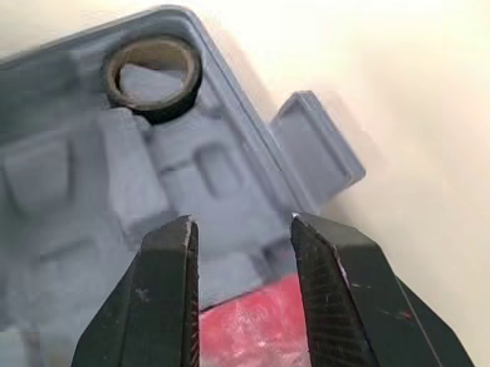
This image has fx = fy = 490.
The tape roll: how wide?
about 4.0 cm
